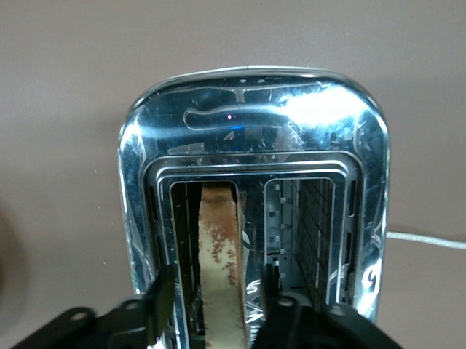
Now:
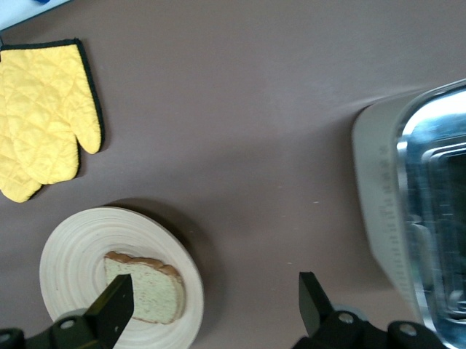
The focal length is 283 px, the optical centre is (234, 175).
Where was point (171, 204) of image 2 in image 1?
out of view
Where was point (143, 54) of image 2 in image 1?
out of view
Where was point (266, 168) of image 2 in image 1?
[82, 145]
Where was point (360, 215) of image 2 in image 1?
hidden
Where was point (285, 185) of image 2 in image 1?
[103, 170]
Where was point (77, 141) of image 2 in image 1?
out of view
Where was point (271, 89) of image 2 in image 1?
[91, 41]
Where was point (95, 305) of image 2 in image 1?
on the gripper
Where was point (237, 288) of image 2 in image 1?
[44, 282]
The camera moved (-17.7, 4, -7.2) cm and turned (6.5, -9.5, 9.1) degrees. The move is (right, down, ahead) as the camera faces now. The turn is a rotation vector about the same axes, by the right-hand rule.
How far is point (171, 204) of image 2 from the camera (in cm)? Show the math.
Same point in image 1: out of view, so can't triangulate
Estimated depth ≈ 47.9 cm
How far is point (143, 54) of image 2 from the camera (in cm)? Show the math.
Same point in image 1: out of view, so can't triangulate
Estimated depth ≈ 44.1 cm
